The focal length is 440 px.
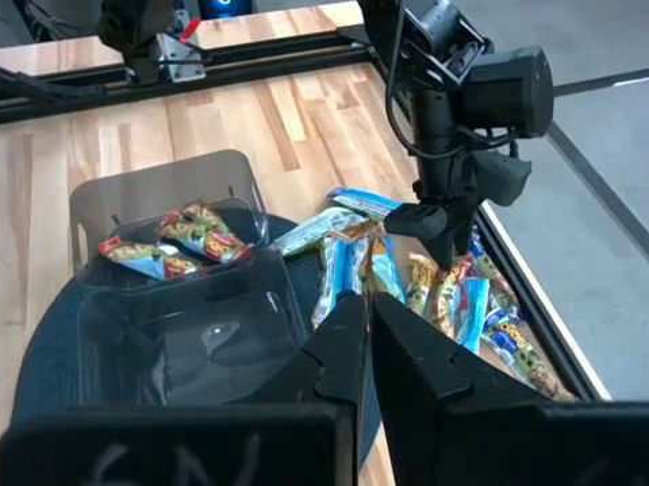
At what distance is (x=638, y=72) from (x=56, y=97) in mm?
2563

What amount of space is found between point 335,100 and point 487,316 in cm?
40.7

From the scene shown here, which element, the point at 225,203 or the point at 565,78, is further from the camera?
the point at 565,78

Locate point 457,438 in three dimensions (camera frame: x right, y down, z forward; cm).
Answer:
(1.7, 2.5, 5.6)

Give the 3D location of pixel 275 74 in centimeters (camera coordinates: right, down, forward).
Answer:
(-8.0, -27.5, 72.1)

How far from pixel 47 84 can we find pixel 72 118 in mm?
53

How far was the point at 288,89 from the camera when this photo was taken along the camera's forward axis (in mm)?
707

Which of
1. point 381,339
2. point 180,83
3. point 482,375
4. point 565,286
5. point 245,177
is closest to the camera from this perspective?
point 482,375

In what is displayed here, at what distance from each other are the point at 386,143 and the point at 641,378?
1234 millimetres

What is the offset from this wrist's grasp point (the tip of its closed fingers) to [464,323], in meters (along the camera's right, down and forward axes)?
(0.138, 0.069, 0.364)

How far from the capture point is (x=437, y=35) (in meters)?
0.393

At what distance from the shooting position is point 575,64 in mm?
2167

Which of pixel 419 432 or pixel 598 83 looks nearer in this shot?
pixel 419 432

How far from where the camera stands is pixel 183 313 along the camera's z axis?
487 mm

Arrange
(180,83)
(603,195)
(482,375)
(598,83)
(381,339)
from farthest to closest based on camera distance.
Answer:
1. (598,83)
2. (603,195)
3. (180,83)
4. (381,339)
5. (482,375)

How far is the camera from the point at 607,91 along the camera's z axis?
206.2cm

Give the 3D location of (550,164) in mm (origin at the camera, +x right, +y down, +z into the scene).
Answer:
(931, -325, 1785)

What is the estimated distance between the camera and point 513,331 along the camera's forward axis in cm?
46.9

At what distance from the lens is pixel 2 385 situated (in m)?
0.449

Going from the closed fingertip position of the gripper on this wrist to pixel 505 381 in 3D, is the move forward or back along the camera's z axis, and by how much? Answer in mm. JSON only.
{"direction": "back", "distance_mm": 45}

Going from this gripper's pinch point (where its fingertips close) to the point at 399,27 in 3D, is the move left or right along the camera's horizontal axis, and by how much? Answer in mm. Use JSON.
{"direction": "right", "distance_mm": 53}

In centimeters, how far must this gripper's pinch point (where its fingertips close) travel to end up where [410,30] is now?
35.5

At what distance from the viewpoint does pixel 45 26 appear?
1.553 metres

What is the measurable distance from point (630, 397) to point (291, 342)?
129.0 cm

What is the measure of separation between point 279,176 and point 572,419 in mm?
589

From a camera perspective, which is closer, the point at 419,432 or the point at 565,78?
the point at 419,432

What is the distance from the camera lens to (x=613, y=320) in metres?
1.415
